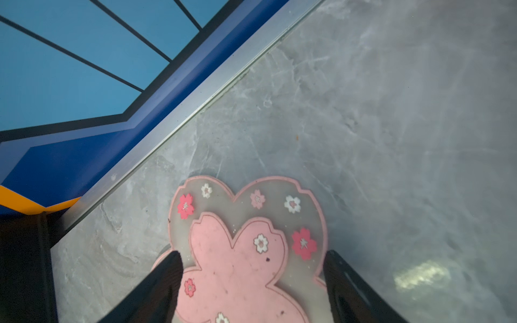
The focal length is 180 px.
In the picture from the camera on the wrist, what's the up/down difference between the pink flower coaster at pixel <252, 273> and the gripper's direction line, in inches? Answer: down by 1.1 inches
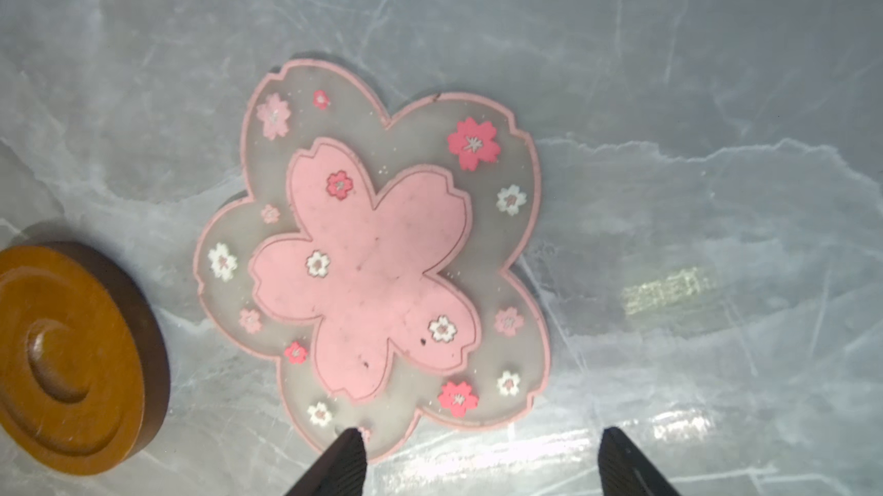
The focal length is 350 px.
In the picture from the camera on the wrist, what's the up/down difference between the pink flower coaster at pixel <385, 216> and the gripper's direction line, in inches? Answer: up by 1.5 inches
